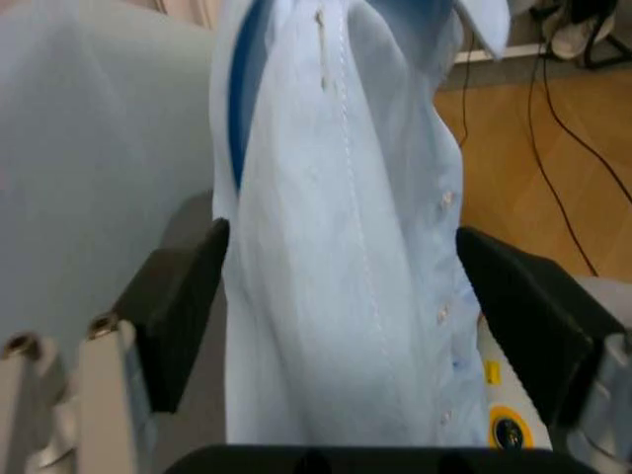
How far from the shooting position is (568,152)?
1.154m

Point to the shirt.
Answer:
[336, 277]

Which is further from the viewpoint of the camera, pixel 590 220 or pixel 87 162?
pixel 590 220

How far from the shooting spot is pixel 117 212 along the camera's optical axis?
1.965 feet

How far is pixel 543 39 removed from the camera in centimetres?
148.9

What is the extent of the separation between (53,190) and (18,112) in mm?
88

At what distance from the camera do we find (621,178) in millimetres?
1067

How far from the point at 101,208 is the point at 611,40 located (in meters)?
2.017

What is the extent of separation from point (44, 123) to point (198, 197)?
1.031 feet

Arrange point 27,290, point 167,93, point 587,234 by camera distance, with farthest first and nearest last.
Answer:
point 587,234 > point 167,93 > point 27,290

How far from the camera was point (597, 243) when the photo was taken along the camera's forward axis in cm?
96.4

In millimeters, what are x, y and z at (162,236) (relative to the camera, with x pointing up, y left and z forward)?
(0, 339, 719)

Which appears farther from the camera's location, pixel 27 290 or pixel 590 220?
pixel 590 220

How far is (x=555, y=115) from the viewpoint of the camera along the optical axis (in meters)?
1.255

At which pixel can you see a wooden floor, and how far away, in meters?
(553,148), 1.170 meters

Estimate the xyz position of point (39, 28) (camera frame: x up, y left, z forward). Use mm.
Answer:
(245, 429, 501)

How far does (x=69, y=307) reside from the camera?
0.494 m

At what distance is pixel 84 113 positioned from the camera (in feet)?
1.789

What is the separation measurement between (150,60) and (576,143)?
1.395 metres
